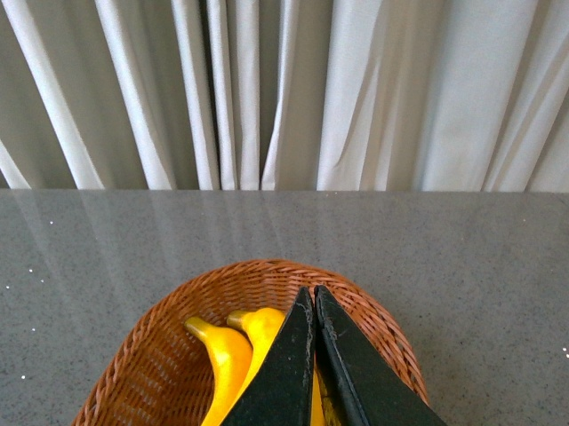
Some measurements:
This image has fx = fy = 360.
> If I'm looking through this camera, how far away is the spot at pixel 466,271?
I'd estimate 45.4 centimetres.
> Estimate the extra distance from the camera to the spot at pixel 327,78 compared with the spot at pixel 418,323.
Close to 14.1 centimetres.
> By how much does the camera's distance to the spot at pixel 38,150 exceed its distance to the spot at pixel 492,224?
Depth difference is 9.3 centimetres.
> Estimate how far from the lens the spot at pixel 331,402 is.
Roughly 7.9 centimetres.
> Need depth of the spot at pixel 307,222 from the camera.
Somewhere near 55.2 centimetres.
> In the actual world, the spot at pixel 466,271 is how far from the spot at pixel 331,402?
~43.7 centimetres
